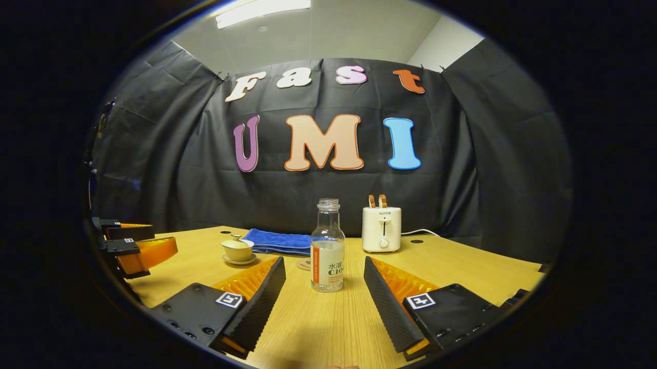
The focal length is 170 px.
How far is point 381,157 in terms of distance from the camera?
716 mm

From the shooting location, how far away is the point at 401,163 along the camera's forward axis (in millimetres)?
698

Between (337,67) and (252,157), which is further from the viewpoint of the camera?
(337,67)

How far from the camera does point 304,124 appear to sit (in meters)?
0.756

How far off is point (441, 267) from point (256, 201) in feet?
2.737

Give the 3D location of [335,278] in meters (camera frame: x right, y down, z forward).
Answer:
(0.010, 0.180, 0.250)

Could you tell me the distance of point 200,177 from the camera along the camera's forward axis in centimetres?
75.0

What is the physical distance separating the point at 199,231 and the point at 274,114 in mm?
802

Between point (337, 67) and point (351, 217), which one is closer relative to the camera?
point (351, 217)

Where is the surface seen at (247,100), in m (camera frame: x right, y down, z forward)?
(-0.549, -0.668, 0.834)

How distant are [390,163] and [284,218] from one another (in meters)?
0.589

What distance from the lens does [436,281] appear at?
23.5 cm

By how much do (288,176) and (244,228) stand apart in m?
0.432

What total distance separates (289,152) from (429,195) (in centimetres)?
71.6

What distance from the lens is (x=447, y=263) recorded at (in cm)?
30.8

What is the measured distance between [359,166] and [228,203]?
0.734m

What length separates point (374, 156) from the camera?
28.27 inches

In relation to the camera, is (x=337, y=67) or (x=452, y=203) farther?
(x=337, y=67)

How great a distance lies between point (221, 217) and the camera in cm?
78.8

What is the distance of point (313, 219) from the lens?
747 millimetres

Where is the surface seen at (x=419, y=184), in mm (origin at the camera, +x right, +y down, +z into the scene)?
(418, -23, 679)
